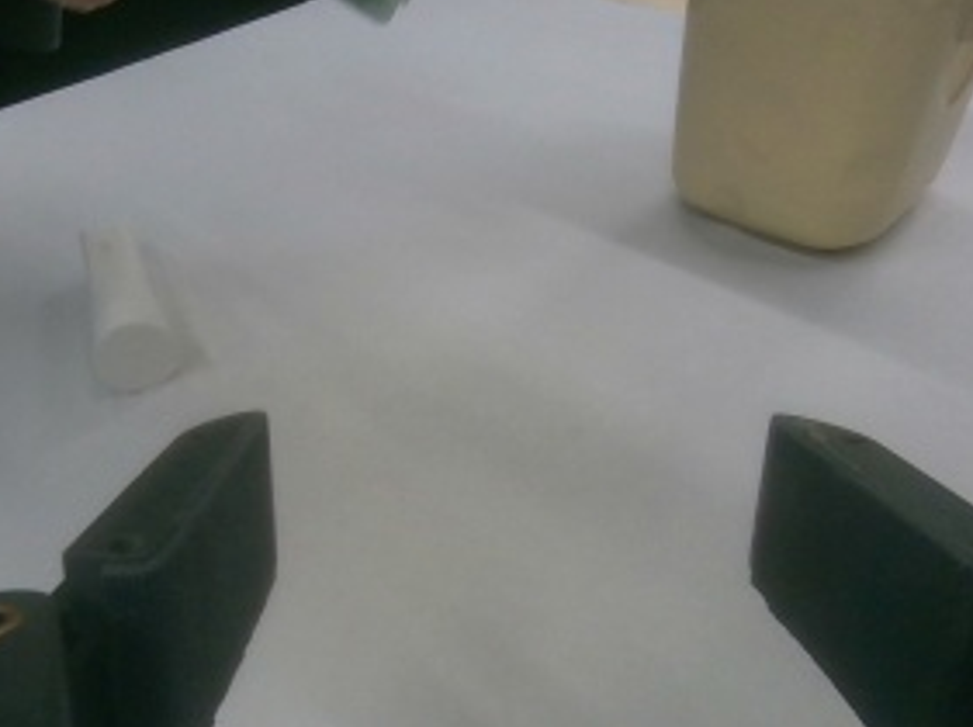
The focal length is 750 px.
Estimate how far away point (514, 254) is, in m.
0.297
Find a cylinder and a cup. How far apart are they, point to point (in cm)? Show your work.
Cylinder: at (129, 313), depth ~ 25.0 cm
Cup: at (822, 112), depth ~ 23.8 cm
Offset in the image plane ~ 23.4 cm
Depth offset = 25.0 - 23.8 = 1.2 cm
Distance = sqrt(offset in the image plane**2 + depth offset**2) = sqrt(23.4**2 + 1.2**2) = 23.4 cm
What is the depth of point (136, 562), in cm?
6.7
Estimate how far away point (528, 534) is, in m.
0.203
